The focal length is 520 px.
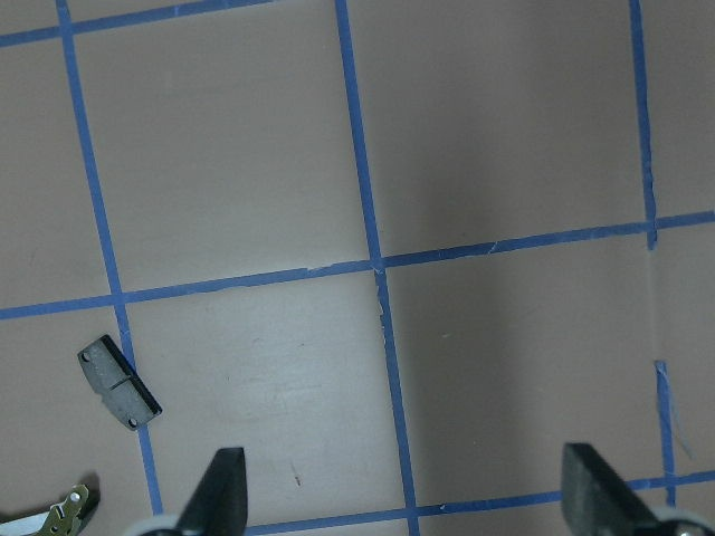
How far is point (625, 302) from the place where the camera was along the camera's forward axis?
0.464m

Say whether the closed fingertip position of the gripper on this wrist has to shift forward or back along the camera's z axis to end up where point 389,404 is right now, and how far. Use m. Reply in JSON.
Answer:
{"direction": "forward", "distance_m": 0.320}

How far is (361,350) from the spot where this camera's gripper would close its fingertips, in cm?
31.6

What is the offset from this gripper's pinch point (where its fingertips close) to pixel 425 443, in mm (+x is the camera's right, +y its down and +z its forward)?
(48, 105, 324)

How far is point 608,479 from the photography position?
0.402 ft

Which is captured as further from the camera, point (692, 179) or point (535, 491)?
point (535, 491)

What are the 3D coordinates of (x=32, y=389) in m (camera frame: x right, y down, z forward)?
(-0.309, 0.113, 0.488)

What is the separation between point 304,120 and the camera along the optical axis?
1.487ft

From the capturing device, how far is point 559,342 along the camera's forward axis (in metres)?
0.469

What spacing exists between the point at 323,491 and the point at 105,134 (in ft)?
1.259

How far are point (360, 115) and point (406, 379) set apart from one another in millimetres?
240

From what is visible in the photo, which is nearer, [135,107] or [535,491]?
[135,107]

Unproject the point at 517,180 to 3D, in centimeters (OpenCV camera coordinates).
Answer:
(13.8, -7.9, 45.4)

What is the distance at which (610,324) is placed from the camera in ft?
1.530

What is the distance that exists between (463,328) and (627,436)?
18.3 cm

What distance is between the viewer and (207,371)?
1.580 feet

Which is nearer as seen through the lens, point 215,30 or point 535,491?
point 215,30

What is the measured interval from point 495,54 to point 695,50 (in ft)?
0.555

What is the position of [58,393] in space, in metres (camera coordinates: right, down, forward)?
(-0.285, 0.117, 0.488)

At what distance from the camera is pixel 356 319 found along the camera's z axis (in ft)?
1.549

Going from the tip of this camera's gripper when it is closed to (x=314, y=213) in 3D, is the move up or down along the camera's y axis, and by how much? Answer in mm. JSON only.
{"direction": "up", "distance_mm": 108}

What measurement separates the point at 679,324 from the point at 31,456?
0.617 metres

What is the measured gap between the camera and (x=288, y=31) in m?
0.445

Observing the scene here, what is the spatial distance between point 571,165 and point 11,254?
0.510 meters

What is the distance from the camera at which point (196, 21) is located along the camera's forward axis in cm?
44.6
